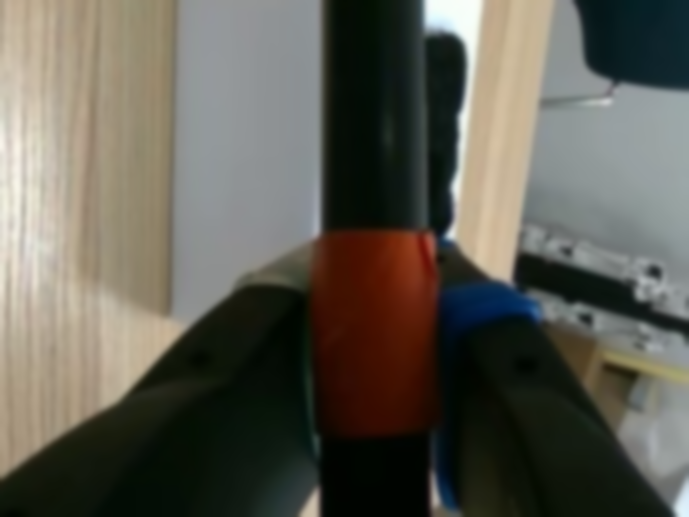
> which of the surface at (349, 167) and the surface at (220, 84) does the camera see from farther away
the surface at (220, 84)
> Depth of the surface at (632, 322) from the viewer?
77.3 in
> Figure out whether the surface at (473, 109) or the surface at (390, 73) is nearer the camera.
the surface at (390, 73)
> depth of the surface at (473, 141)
22.1 in
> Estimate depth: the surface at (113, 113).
12.9 in
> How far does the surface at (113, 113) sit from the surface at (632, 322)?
72.0 in
